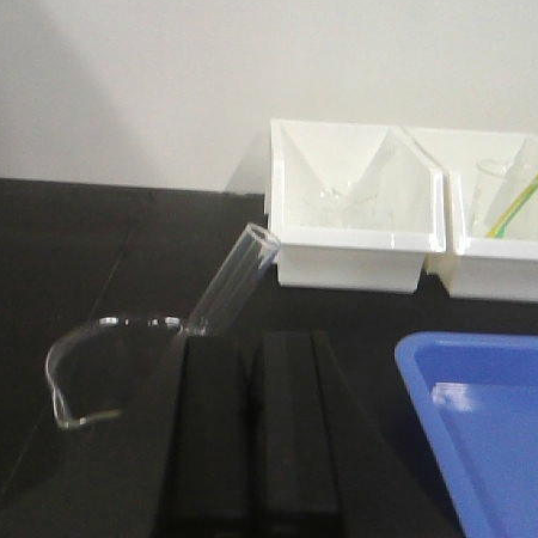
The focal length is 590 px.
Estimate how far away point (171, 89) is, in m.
0.749
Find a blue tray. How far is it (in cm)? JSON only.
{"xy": [533, 419], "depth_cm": 39.3}
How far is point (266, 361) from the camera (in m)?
0.097
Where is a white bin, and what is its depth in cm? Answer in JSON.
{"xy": [355, 196], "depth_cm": 70.9}
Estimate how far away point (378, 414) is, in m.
0.392
